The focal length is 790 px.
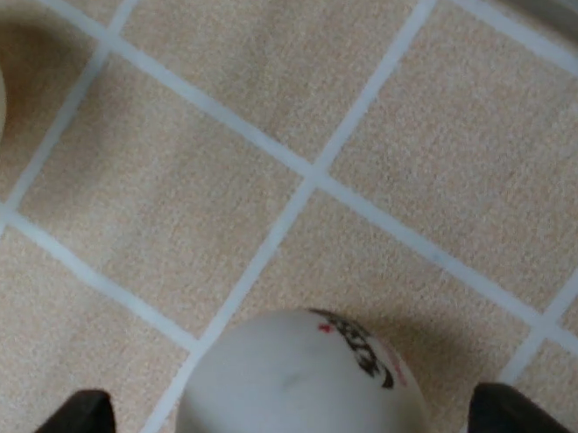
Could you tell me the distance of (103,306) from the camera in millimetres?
153

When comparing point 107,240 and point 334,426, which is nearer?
point 334,426

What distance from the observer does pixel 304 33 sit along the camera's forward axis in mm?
147

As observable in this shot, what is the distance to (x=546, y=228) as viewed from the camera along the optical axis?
0.460ft

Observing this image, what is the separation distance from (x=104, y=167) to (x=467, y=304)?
0.239ft

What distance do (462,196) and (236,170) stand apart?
0.042 m

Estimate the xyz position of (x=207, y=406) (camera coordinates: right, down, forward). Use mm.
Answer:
(-12, 28, 116)

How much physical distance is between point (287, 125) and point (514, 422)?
7.0cm

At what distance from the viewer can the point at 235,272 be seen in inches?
5.86

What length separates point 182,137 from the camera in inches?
5.93

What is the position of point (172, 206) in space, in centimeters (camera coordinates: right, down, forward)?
(-2.2, -0.2, 15.1)

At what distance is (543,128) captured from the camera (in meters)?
0.141

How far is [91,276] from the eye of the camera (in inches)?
6.03

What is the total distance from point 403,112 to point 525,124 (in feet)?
0.070

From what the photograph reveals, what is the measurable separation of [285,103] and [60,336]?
6.3 centimetres

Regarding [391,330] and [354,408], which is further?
[391,330]

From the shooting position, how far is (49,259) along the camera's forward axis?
0.155 m

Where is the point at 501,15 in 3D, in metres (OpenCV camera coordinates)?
(0.037, -0.035, 0.142)

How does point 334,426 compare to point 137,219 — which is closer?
point 334,426

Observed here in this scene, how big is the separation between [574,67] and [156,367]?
3.67 inches

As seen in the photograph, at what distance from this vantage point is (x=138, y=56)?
0.153 metres
